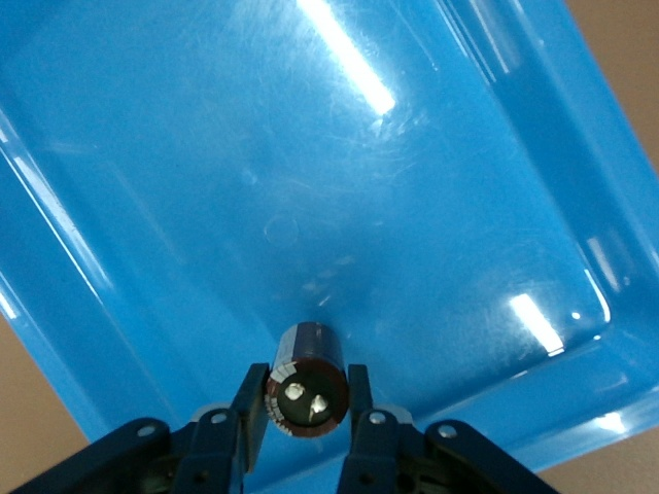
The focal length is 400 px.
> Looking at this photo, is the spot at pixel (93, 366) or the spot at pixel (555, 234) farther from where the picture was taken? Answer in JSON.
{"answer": "spot at pixel (93, 366)"}
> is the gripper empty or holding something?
It has a small cylindrical part between its fingers.
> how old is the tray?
Can't tell from a photo.
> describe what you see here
A black two-finger gripper has a dark cylindrical component with two metal terminals between its fingertips, over a shiny blue plastic tray on a brown surface.
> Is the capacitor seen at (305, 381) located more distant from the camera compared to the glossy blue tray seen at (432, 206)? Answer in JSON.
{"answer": false}
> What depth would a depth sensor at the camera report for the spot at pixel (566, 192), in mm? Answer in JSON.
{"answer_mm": 158}
